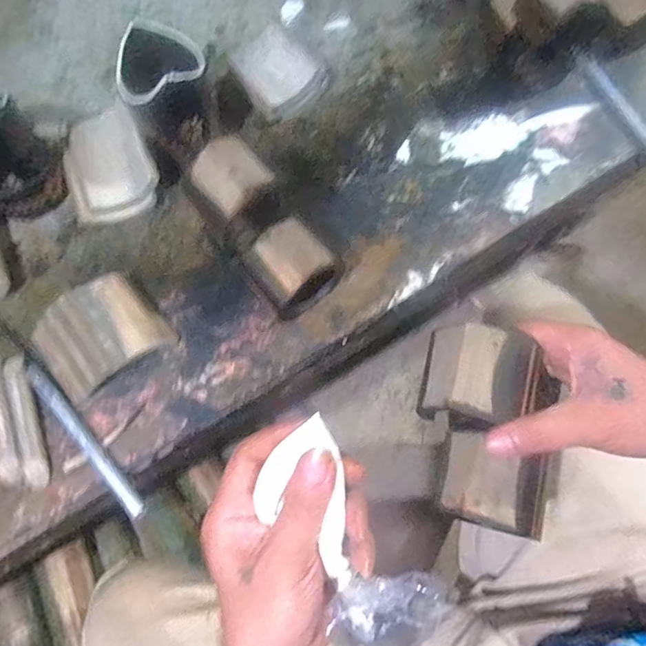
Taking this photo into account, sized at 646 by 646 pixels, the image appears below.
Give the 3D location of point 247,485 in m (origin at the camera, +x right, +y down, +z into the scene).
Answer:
(-0.043, 0.092, 0.284)

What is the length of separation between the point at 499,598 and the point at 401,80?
1.745 feet

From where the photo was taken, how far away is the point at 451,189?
514mm

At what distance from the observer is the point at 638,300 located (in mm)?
974

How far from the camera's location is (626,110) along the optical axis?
52.8 centimetres

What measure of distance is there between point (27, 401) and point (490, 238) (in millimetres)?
454

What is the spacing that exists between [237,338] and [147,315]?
8.4cm

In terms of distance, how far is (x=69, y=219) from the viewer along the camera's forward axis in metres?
0.516

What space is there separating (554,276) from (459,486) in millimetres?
793

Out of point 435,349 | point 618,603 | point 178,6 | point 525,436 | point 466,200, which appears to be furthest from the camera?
point 178,6

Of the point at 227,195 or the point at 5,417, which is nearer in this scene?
the point at 227,195

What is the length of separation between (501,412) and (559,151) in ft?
1.128

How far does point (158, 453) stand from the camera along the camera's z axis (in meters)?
0.439

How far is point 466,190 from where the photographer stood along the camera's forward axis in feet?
1.681

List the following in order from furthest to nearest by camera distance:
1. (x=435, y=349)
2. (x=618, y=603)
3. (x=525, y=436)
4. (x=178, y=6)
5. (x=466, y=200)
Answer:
1. (x=178, y=6)
2. (x=466, y=200)
3. (x=618, y=603)
4. (x=435, y=349)
5. (x=525, y=436)

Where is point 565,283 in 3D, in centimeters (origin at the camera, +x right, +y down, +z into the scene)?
(49.2, -8.0, 101.7)

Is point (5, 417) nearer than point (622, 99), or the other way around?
point (5, 417)

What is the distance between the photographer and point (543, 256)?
100.9 cm

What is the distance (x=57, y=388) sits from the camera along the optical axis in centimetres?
44.9

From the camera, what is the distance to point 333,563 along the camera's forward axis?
0.894 feet

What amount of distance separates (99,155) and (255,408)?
0.997 ft

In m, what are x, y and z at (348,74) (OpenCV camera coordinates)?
(0.029, -0.279, 0.560)

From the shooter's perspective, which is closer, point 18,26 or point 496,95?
point 496,95
